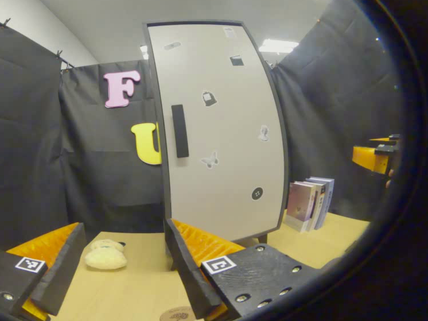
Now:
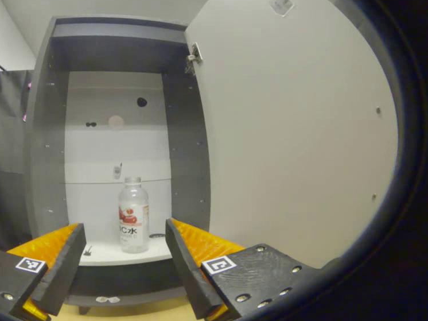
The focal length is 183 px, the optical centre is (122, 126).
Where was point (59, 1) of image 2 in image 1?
out of view
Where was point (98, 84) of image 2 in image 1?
hidden
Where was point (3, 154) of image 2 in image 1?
[93, 138]
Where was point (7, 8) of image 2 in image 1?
[53, 12]
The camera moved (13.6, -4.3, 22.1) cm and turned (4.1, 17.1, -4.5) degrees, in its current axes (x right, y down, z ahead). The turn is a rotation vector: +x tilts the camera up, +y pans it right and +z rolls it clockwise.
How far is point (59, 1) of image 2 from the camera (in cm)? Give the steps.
In image 1: out of view, so can't triangulate
Depth ~ 184.4 cm
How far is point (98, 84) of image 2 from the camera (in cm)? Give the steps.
In image 1: hidden, so can't triangulate
Depth ~ 68.9 cm
